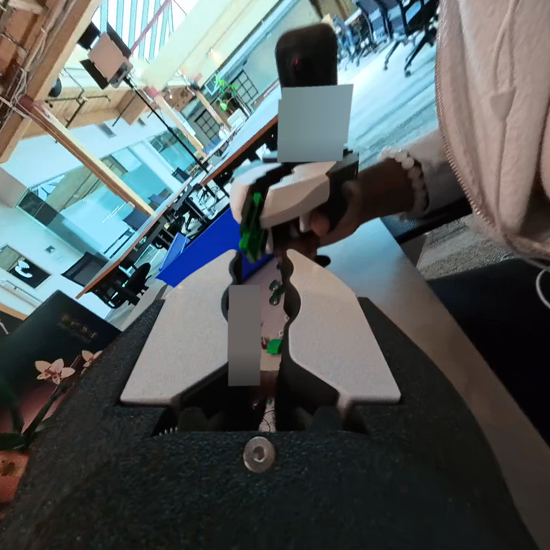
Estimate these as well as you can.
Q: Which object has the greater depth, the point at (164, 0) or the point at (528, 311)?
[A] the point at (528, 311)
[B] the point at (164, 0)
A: [B] the point at (164, 0)
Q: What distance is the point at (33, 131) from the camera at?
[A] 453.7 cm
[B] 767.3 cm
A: [A] 453.7 cm
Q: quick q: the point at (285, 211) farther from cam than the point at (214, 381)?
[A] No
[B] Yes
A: [B] Yes
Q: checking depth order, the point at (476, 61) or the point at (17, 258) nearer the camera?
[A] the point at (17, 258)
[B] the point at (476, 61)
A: [B] the point at (476, 61)
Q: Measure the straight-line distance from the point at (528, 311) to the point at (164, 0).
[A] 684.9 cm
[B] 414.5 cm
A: [A] 684.9 cm
